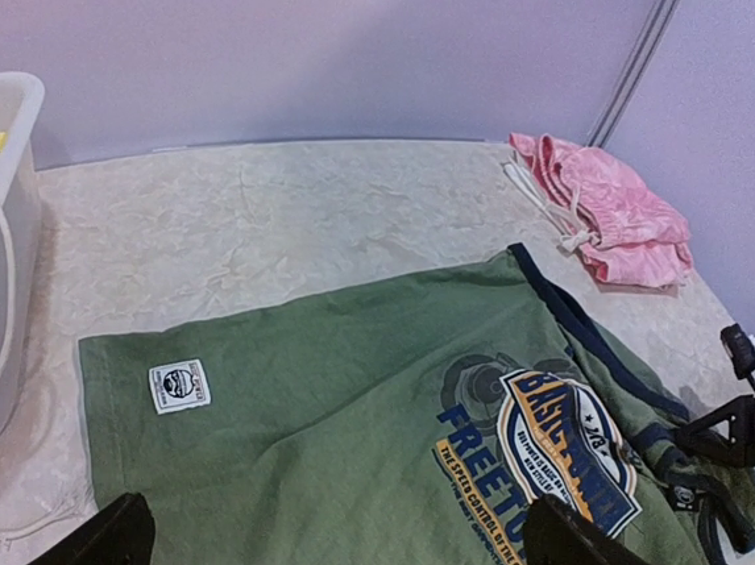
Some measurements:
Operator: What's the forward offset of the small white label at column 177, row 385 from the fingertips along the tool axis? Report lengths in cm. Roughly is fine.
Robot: 19
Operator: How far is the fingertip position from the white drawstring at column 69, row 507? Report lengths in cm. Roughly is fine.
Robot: 24
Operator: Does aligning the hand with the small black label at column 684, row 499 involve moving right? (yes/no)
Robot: yes
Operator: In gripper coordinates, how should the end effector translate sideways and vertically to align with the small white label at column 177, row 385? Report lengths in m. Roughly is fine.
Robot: left: 0.12 / down: 0.10
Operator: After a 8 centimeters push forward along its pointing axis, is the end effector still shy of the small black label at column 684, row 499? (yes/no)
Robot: yes
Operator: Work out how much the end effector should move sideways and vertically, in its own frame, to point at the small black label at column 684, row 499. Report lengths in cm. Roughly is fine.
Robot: right: 33 / down: 21
